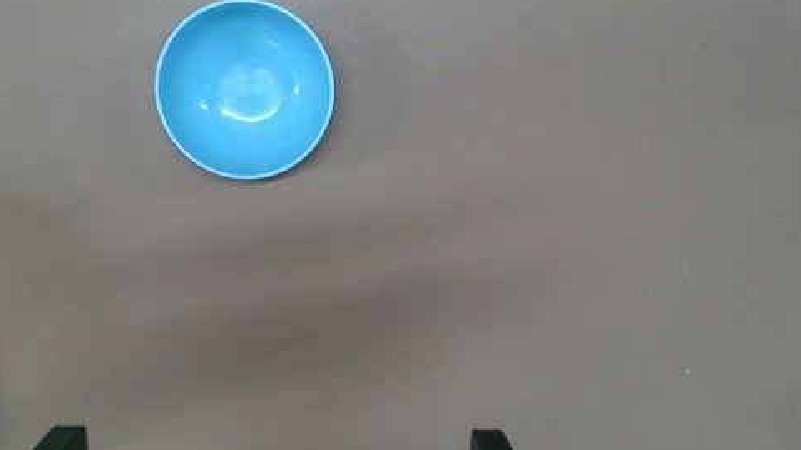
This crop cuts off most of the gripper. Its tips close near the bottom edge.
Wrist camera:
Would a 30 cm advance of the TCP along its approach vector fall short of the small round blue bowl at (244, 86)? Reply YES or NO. YES
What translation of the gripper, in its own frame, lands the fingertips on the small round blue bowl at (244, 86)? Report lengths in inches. Move 2.1 in left, 4.7 in up and 14.7 in forward.
